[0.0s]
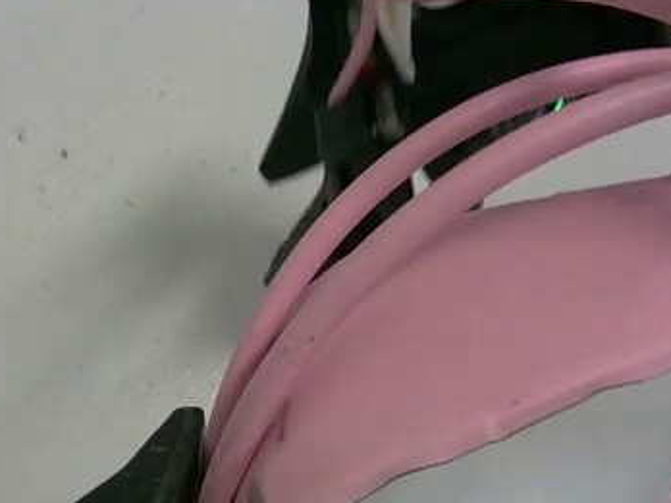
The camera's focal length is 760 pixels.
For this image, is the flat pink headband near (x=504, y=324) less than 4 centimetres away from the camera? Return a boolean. false
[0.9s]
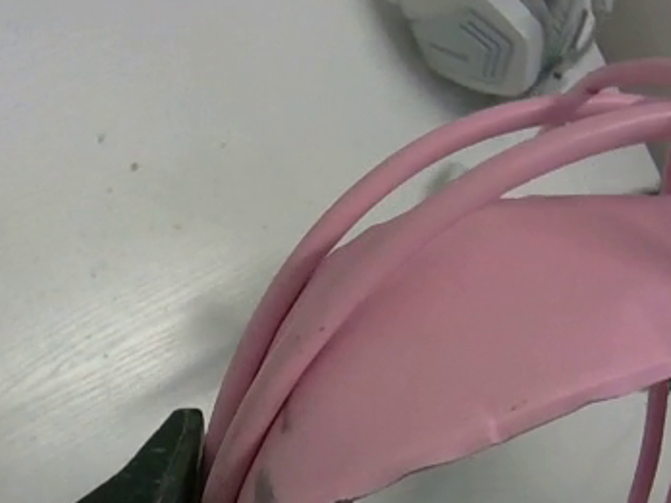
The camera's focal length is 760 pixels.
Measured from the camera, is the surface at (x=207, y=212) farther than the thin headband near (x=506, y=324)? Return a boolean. true
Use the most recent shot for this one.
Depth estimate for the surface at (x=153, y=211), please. around 47.8 centimetres
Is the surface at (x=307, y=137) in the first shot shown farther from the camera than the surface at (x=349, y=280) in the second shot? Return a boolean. true
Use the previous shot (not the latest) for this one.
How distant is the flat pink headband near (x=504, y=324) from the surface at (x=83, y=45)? around 41.4 centimetres
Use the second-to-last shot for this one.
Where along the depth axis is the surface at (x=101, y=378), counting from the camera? around 39.4 centimetres
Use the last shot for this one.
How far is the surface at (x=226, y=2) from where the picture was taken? around 55.9 centimetres
